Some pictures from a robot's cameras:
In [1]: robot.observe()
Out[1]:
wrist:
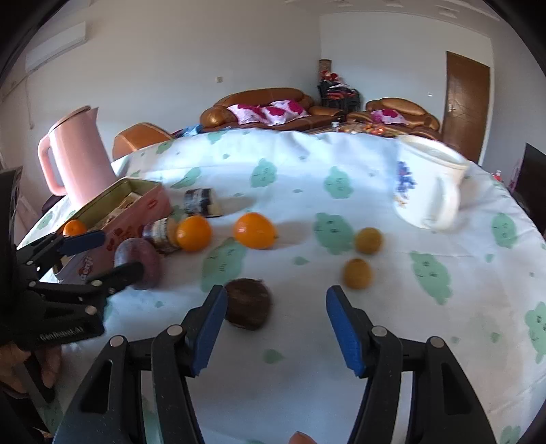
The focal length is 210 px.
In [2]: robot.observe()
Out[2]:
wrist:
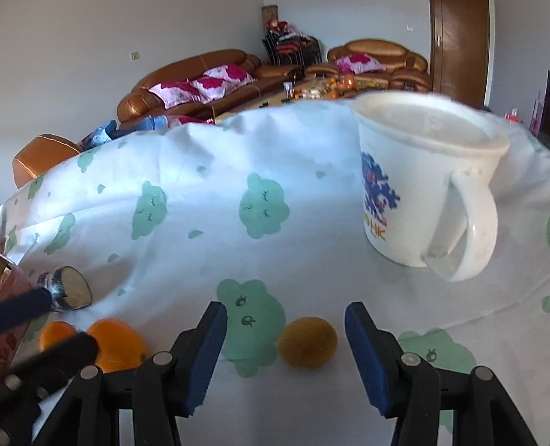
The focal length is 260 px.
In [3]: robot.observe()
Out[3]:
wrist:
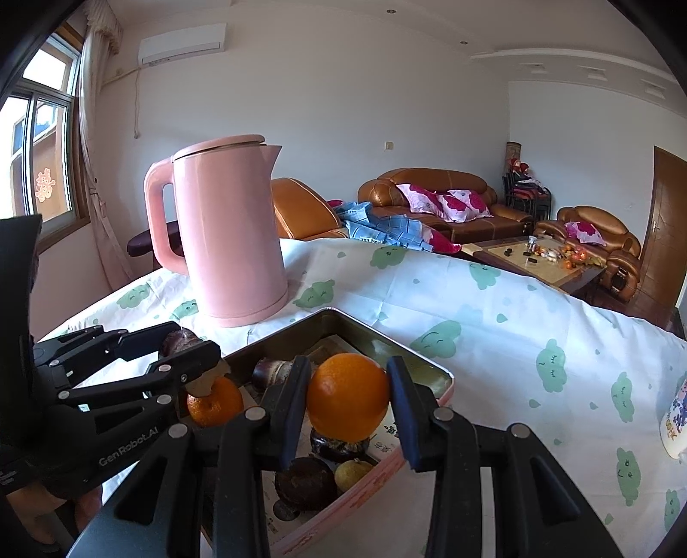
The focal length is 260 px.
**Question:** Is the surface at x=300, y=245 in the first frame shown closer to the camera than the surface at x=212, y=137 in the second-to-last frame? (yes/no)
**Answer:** Yes

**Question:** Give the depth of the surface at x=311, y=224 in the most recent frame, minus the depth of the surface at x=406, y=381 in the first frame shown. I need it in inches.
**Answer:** 43.4 inches

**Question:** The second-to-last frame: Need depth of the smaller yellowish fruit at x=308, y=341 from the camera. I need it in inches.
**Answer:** 4.5 inches

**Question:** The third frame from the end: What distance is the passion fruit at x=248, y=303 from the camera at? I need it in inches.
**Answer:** 5.5 inches

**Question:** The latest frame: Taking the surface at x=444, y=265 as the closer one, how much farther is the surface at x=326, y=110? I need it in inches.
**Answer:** 69.4 inches

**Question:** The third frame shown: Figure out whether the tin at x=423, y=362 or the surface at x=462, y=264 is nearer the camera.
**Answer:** The tin at x=423, y=362

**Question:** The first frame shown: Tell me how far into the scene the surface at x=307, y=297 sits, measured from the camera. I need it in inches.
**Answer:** 6.5 inches

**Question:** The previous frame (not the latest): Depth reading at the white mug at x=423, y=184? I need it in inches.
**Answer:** 4.5 inches

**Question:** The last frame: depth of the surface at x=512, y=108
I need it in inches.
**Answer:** 114.6 inches

